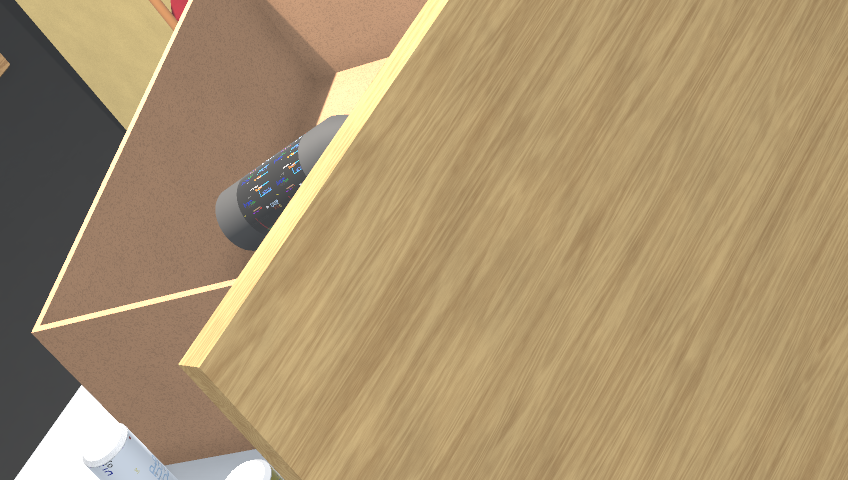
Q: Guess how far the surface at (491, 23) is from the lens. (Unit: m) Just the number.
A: 1.34
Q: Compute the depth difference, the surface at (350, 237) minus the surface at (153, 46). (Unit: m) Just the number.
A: -2.34
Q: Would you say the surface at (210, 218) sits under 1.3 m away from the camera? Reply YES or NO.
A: NO
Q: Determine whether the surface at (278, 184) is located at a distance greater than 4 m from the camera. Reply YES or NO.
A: NO
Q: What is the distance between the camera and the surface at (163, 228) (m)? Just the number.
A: 2.12
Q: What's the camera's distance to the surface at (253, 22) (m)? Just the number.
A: 2.34
